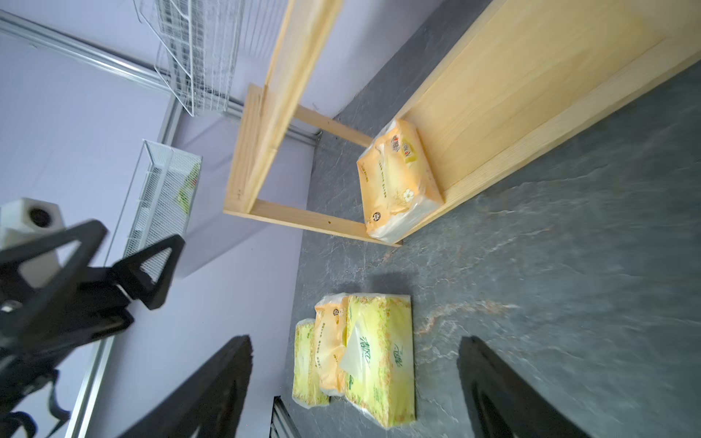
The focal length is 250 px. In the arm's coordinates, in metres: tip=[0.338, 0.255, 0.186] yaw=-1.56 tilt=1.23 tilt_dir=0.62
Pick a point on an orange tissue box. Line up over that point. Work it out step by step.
Orange tissue box: at (398, 181)
Spot straight below the gripper: (561, 346)
Gap right in the picture ≈ -0.086 m
Gap up in the picture ≈ 0.152 m
Picture right, in the arm's axes = (cos(yaw), sin(yaw)) = (cos(-1.56), sin(-1.56)) = (0.011, -1.000)
Picture up, in the arm's axes = (-sin(yaw), cos(yaw)) = (1.000, 0.011)
Move = gap right × picture right + gap up × picture up = -0.086 × (0.011, -1.000) + 0.152 × (1.000, 0.011) = (0.151, 0.088) m
Goal = tip + move = (0.338, 0.255) + (0.151, 0.088) = (0.489, 0.343) m
Distance to move = √(0.151² + 0.088²) = 0.175 m
Lined up to begin with (within 0.02 m)? 0.175 ≥ 0.02, so no
